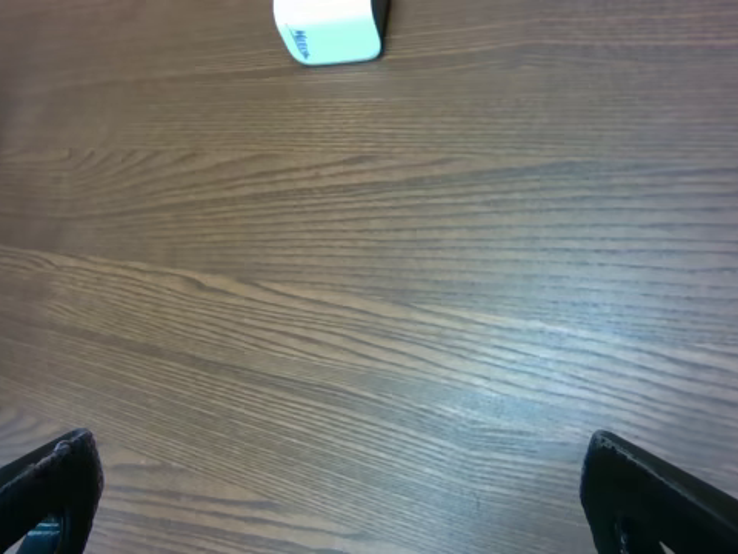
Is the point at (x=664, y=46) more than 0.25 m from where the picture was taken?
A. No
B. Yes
B
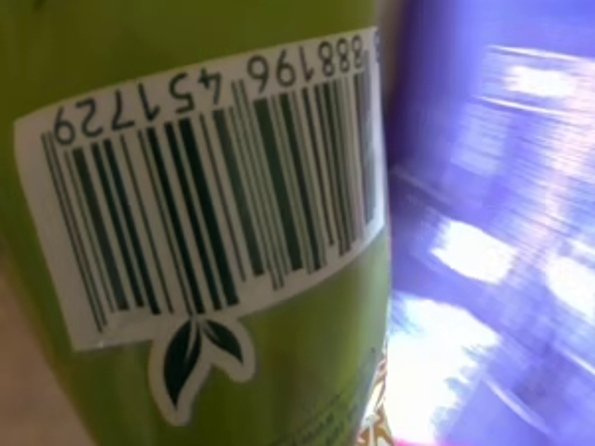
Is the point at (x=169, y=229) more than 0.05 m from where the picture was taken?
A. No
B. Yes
B
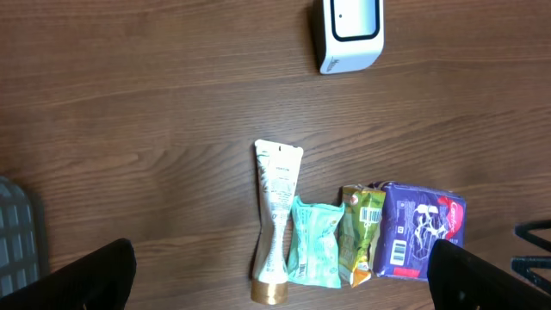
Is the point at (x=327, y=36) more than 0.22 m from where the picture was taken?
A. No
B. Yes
B
